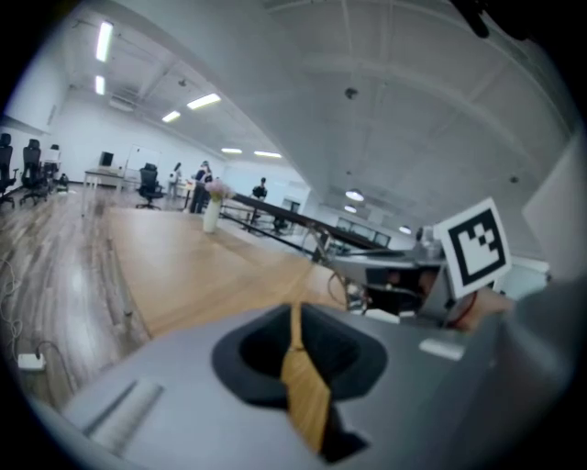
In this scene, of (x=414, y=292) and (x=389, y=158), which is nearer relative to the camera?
(x=414, y=292)

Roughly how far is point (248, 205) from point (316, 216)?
16.703 ft

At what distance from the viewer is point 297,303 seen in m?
0.390

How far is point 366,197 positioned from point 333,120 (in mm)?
3745

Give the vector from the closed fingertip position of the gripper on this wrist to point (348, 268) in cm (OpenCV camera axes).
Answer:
(5.8, -1.3, 5.0)

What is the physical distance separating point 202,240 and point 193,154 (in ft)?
19.920

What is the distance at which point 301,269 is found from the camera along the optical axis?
2.193 feet

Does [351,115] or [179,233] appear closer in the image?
[179,233]

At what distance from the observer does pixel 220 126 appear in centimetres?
355.7

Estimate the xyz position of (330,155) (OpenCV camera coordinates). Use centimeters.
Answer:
(115.9, -252.5, 393.1)

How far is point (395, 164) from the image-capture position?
3.134m

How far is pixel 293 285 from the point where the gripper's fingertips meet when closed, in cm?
40.5

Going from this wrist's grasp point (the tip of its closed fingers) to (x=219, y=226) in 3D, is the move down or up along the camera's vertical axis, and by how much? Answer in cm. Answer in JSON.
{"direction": "up", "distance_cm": 11.6}

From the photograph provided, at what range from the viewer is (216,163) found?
16.741ft

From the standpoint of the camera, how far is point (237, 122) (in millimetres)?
3307

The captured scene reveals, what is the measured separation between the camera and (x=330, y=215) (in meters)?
5.869

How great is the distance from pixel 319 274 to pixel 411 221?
662.7 centimetres

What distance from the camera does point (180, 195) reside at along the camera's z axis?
13.959 feet

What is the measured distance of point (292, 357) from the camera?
0.208m

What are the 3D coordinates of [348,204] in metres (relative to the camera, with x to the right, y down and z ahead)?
(2.355, -1.334, 5.599)

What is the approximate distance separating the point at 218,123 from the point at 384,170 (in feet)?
17.946

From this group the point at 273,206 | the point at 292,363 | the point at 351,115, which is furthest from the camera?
the point at 351,115

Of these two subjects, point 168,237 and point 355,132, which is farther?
point 355,132

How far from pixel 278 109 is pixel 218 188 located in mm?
2061

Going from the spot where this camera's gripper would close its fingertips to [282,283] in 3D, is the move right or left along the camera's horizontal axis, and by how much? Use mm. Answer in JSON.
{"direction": "left", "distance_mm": 48}

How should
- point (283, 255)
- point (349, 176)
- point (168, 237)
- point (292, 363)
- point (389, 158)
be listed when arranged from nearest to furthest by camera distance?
1. point (292, 363)
2. point (168, 237)
3. point (283, 255)
4. point (389, 158)
5. point (349, 176)

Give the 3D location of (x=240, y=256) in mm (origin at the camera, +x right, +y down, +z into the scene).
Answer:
(-229, 92, 570)
